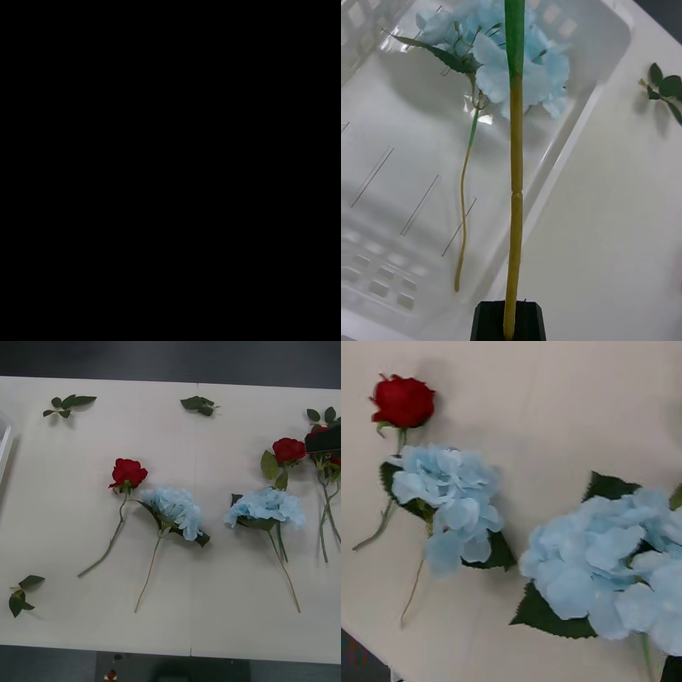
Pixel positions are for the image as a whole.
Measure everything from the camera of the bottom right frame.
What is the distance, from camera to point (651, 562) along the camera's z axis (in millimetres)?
259

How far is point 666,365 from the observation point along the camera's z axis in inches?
13.01

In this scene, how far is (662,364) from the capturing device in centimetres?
33.2

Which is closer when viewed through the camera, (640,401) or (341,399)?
(640,401)

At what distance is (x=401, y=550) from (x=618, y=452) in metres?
0.335

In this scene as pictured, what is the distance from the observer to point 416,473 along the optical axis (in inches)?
15.46

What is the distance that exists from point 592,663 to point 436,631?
0.217 metres

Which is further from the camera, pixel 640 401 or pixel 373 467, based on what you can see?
pixel 373 467

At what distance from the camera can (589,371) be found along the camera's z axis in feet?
1.205

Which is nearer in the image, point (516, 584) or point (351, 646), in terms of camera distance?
point (516, 584)

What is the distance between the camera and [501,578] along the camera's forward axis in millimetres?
445

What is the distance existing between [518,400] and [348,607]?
448 millimetres

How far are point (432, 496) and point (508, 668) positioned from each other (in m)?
0.227

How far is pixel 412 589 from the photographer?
0.528m

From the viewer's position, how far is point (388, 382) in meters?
0.437

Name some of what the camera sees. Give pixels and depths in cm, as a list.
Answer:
- blue flower (625, 579): 27.1 cm

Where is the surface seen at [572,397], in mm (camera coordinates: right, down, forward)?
(63, -118, 379)

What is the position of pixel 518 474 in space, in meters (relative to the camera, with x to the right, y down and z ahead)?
(0.008, -0.043, 0.420)
